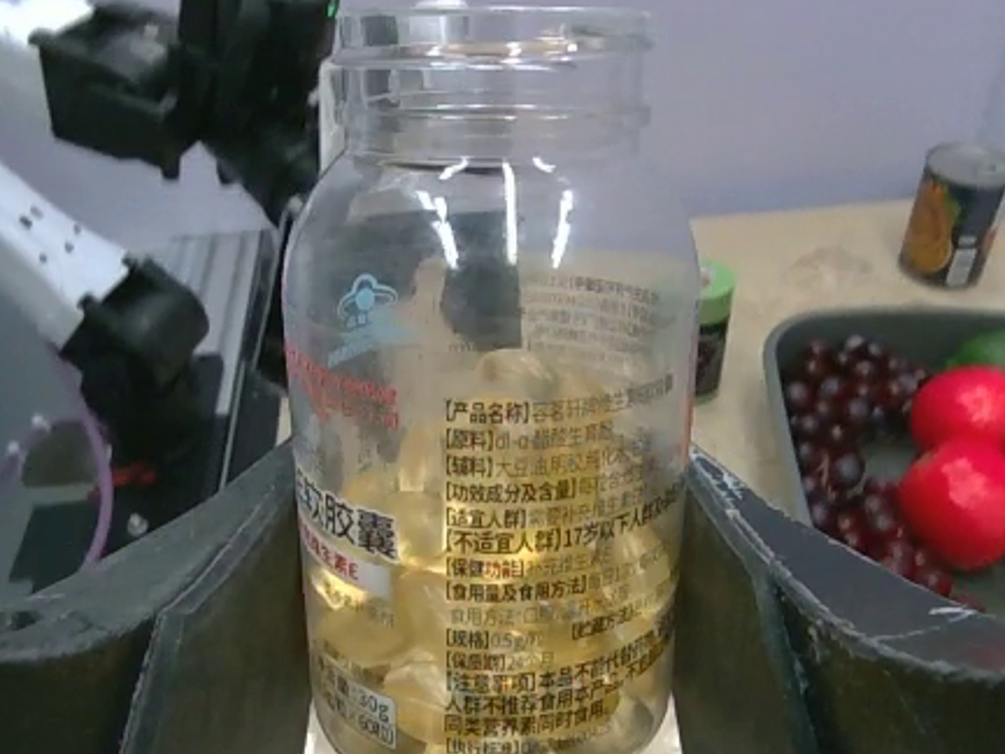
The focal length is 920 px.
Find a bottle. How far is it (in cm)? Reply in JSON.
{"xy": [496, 417], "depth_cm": 9.5}
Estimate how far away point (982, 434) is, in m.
0.593
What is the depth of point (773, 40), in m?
0.848
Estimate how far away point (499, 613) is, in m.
0.100
